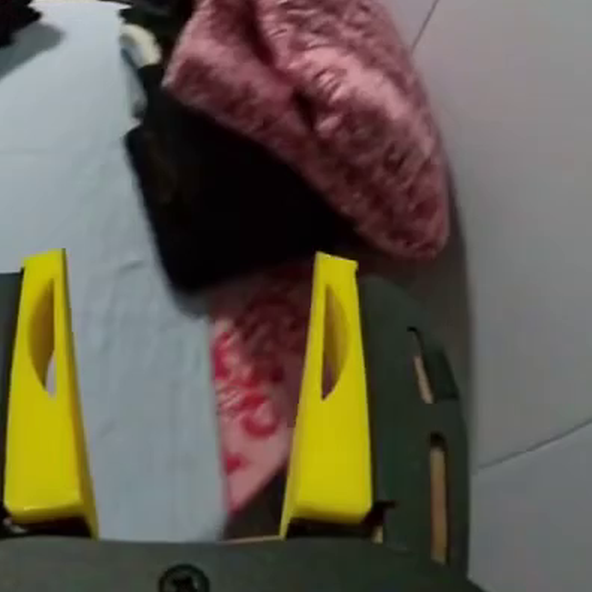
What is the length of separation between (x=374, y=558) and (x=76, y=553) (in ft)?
0.14

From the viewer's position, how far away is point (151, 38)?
64.6 centimetres

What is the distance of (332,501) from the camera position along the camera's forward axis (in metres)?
0.07

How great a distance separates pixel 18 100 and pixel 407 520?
2.861 feet

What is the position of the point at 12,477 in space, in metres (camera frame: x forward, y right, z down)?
(0.055, -0.046, 0.032)

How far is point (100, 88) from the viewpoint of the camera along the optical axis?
714mm

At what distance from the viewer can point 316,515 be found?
6.6 centimetres

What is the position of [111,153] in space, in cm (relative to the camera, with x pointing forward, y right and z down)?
(64.2, -31.3, -25.0)

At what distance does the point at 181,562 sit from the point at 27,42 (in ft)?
3.54

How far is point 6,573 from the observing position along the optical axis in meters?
0.04

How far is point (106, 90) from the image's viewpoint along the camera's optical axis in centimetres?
71.9

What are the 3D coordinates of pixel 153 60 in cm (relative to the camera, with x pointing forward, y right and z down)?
(61.5, -23.0, -40.9)

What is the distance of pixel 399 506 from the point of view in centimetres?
6.7

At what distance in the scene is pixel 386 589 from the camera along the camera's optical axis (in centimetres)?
5.0

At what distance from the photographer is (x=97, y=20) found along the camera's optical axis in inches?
33.24
